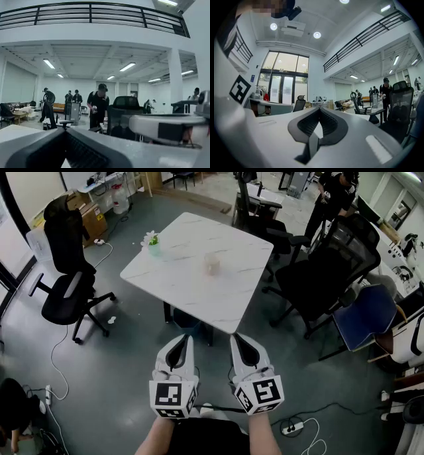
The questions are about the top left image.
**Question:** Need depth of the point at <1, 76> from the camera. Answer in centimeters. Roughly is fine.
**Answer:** Roughly 240 centimeters from the viewpoint.

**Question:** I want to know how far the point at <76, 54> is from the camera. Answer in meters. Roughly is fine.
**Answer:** Roughly 3.40 meters.

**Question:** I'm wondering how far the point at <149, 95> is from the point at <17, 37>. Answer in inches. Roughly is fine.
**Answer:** Looks like 243 inches.

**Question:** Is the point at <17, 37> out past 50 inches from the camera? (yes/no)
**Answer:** Yes.

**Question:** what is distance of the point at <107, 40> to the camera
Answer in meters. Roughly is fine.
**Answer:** About 2.27 meters.

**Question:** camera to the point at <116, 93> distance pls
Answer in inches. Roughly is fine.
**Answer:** The point at <116, 93> sits about 215 inches away.

